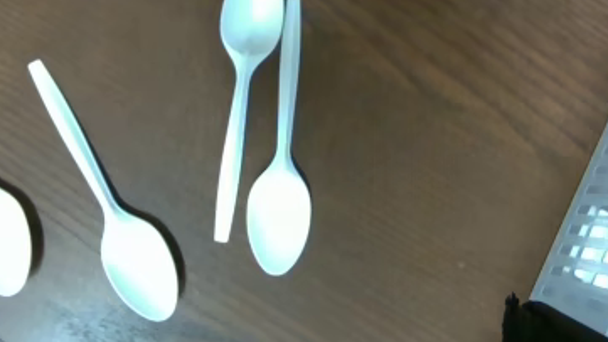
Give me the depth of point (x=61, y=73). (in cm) 31.0
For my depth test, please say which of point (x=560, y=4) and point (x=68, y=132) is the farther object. point (x=560, y=4)
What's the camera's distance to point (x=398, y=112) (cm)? 34.7
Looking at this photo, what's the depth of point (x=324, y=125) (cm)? 33.8
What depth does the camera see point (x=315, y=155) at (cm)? 33.7
